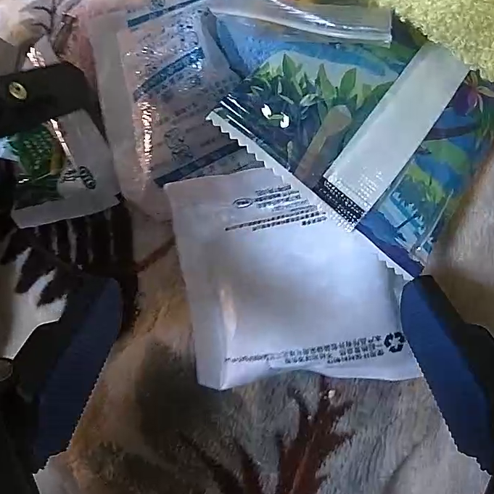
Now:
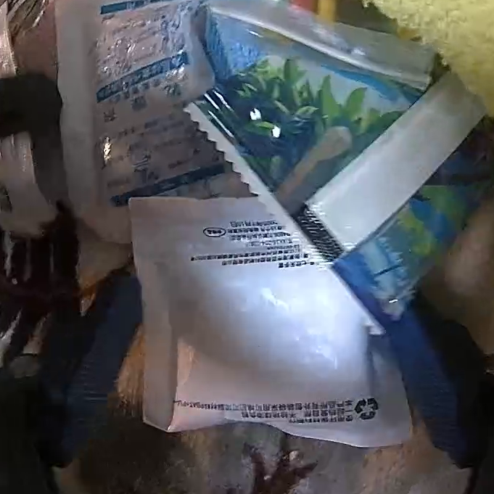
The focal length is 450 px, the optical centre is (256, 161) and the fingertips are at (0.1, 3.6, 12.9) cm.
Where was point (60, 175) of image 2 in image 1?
[111, 172]
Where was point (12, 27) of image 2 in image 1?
[55, 51]
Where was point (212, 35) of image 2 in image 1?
[222, 30]
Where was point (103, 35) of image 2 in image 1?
[132, 45]
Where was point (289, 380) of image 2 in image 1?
[322, 323]
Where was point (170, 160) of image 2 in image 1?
[200, 140]
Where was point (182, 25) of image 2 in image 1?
[195, 26]
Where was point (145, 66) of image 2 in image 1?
[169, 64]
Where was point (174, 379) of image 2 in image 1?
[222, 338]
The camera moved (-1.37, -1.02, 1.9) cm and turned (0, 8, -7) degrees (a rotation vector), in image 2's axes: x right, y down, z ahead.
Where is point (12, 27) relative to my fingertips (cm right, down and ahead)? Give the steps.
Match in image 1: (55, 51)
Lens distortion: too large to triangulate
Depth ≈ 14.7 cm
Right of the camera ≈ -9.2 cm
Down from the camera ≈ -5.1 cm
Offset = (right, down, depth) - fingertips = (-9.2, -5.1, 14.7) - (0.1, 3.6, 12.9) = (-9.3, -8.7, 1.8) cm
Would closing now pinch that exact spot? no
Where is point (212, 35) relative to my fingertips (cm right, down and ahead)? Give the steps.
Match in image 1: (222, 30)
Lens distortion: small
With the camera's turn undone = (222, 30) rotated by (0, -8, 7) degrees = (175, 21)
Disparity in x = 175 - 212 = -37 px
Pixels from centre = 175 - 256 = -81 px
Depth = (focal length × move right - pixels from centre × move ahead) / disparity = (450 × (-1.37) - (-81) × 1.9) / (-37) = (-616.5 - (-153.9)) / (-37) = -462.6 / (-37) = 12.5 cm
Right of the camera = (x - centre x) × depth / focal length = (212 - 256) × 12.5 / 450 = -1.2 cm
Down from the camera = (y - centre y) × depth / focal length = (35 - 161) × 12.5 / 450 = -3.5 cm
Offset = (right, down, depth) - fingertips = (-1.2, -3.5, 12.5) - (0.1, 3.6, 12.9) = (-1.3, -7.1, -0.4) cm
Would closing now pinch that exact spot? no
